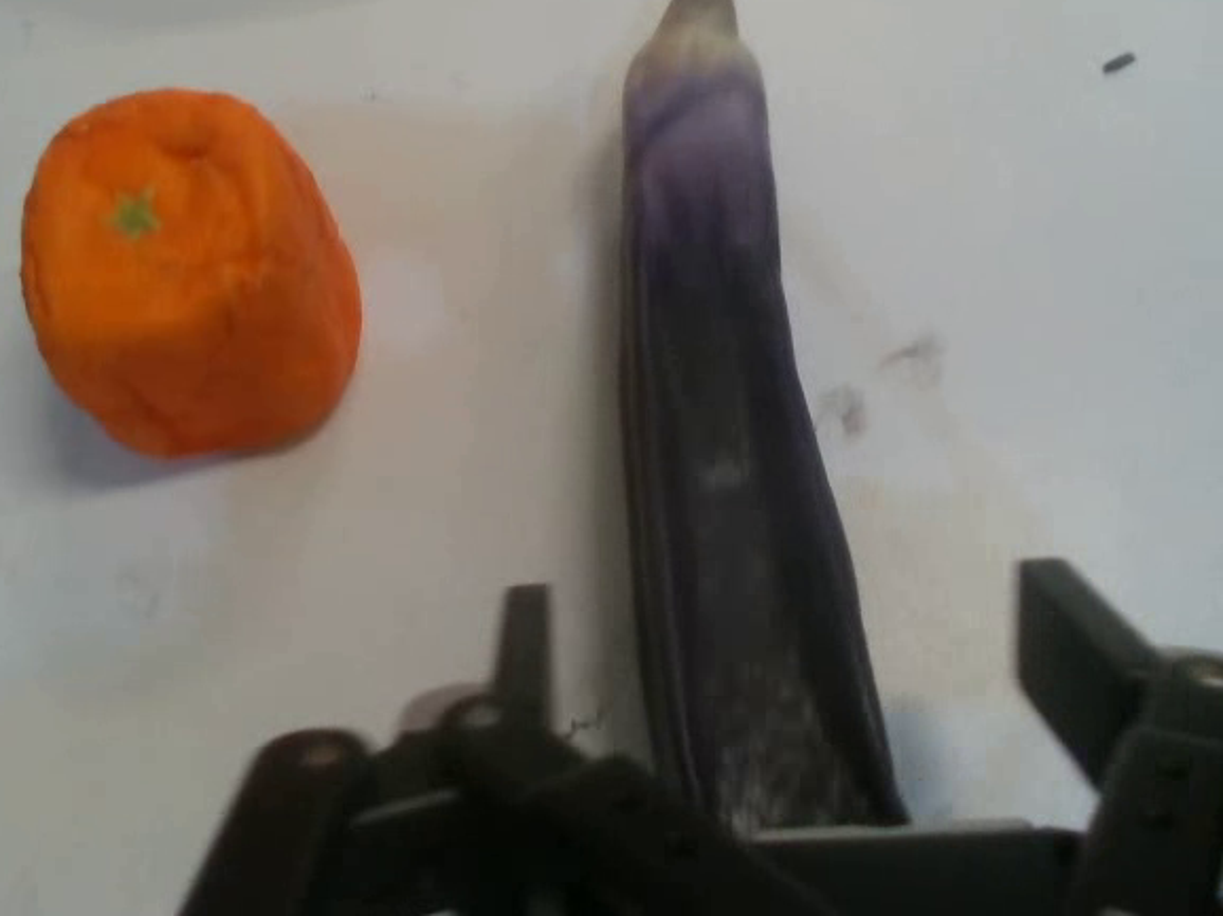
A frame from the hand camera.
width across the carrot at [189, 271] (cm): 6.5
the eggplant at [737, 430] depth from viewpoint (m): 0.236
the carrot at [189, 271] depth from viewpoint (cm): 22.0
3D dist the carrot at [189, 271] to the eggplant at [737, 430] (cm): 10.2
